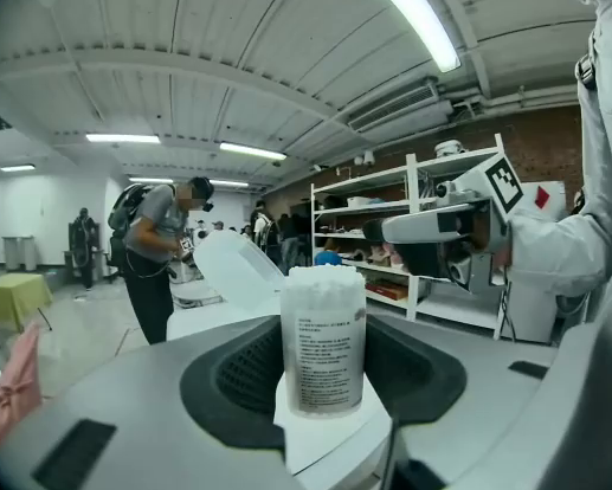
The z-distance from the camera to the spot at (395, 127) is 2.23 m.
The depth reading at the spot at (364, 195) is 3.35 m.
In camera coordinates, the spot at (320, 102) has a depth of 2.17 m.
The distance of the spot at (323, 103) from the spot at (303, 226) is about 2.94 m.
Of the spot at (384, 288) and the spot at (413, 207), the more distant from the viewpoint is the spot at (384, 288).
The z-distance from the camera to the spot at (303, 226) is 4.64 m.
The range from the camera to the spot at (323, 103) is 2.21 m.
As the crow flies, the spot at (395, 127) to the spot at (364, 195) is 1.42 m.
